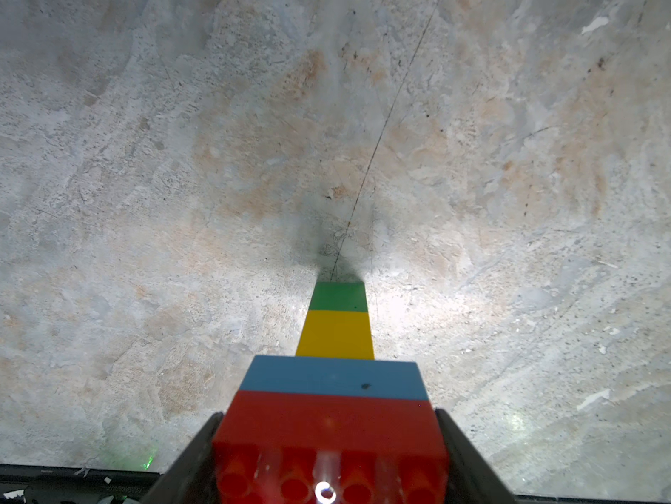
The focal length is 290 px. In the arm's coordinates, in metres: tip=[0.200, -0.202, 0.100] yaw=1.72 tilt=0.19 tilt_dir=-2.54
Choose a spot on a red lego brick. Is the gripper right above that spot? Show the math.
Red lego brick: pixel (289, 442)
Where the gripper would land: (329, 422)
Gap right in the image ≈ -0.010 m
Gap up in the image ≈ 0.011 m (measured parallel to the ground, though from here the point appears below the landing spot)
Image right, in the arm's axes = (cos(yaw), sin(yaw)) = (cos(1.72), sin(1.72)) = (-0.149, 0.989)
Image up, in the arm's axes = (-sin(yaw), cos(yaw)) = (-0.989, -0.149)
Move = gap right · image right + gap up · image up = -0.010 · (-0.149, 0.989) + 0.011 · (-0.989, -0.149) = (-0.009, -0.012) m
Target = tip + move = (0.200, -0.202) + (-0.009, -0.012) = (0.191, -0.214) m
Length of the move = √((-0.009)² + (-0.012)²) = 0.015 m
Lined up (within 0.02 m)? 0.015 < 0.02, so yes
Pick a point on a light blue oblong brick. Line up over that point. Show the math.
Light blue oblong brick: pixel (295, 375)
Where the gripper would land: (329, 422)
Gap right in the image ≈ -0.013 m
Gap up in the image ≈ 0.011 m
Image right, in the arm's axes = (cos(yaw), sin(yaw)) = (cos(1.72), sin(1.72)) = (-0.149, 0.989)
Image up, in the arm's axes = (-sin(yaw), cos(yaw)) = (-0.989, -0.149)
Move = gap right · image right + gap up · image up = -0.013 · (-0.149, 0.989) + 0.011 · (-0.989, -0.149) = (-0.009, -0.014) m
Target = tip + move = (0.200, -0.202) + (-0.009, -0.014) = (0.191, -0.216) m
Length of the move = √((-0.009)² + (-0.014)²) = 0.017 m
Lined up to begin with (within 0.02 m)? 0.017 < 0.02, so yes
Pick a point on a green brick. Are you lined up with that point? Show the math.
Green brick: pixel (335, 295)
Where the gripper would land: (329, 422)
Gap right in the image ≈ -0.004 m
Gap up in the image ≈ 0.010 m
Image right, in the arm's axes = (cos(yaw), sin(yaw)) = (cos(1.72), sin(1.72)) = (-0.149, 0.989)
Image up, in the arm's axes = (-sin(yaw), cos(yaw)) = (-0.989, -0.149)
Move = gap right · image right + gap up · image up = -0.004 · (-0.149, 0.989) + 0.010 · (-0.989, -0.149) = (-0.009, -0.005) m
Target = tip + move = (0.200, -0.202) + (-0.009, -0.005) = (0.191, -0.207) m
Length of the move = √((-0.009)² + (-0.005)²) = 0.010 m
Lined up (within 0.02 m)? 0.010 < 0.02, so yes
